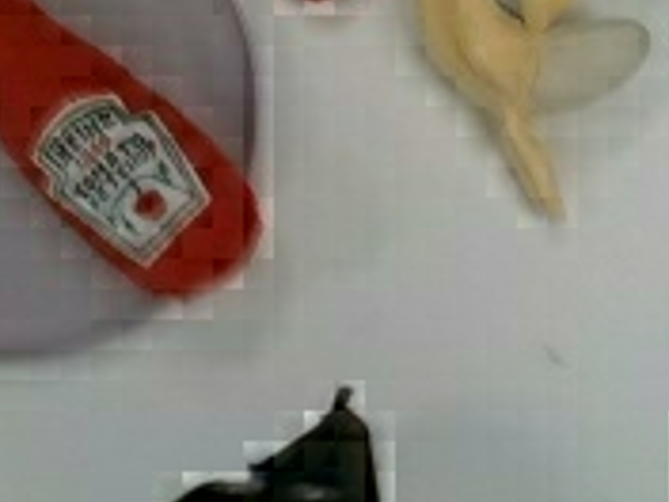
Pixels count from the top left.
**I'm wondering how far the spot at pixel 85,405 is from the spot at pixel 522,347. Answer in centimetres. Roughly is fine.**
Estimated: 21 cm.

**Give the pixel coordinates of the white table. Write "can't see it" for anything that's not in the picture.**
625,275

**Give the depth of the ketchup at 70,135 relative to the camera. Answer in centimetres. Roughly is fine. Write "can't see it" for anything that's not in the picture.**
48 cm, roughly.

